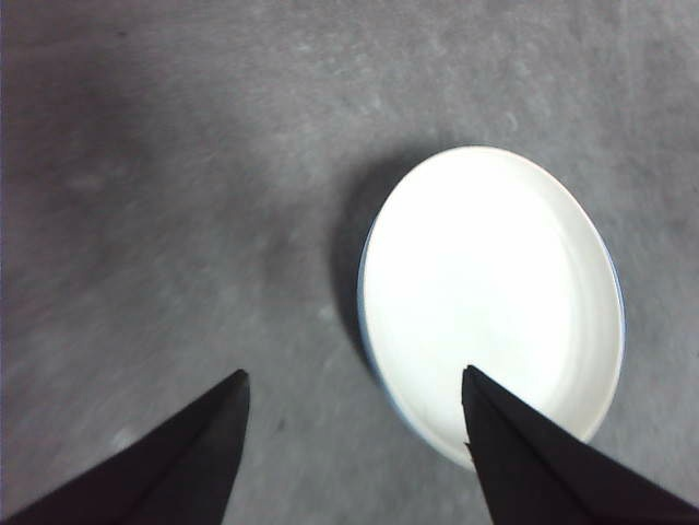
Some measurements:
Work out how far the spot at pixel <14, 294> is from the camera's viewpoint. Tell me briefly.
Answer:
In camera coordinates, the spot at pixel <14, 294> has a depth of 24.0 cm.
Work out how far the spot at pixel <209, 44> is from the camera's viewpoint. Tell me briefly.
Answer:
In camera coordinates, the spot at pixel <209, 44> has a depth of 30.3 cm.
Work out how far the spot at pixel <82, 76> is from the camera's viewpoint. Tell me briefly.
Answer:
In camera coordinates, the spot at pixel <82, 76> has a depth of 27.3 cm.
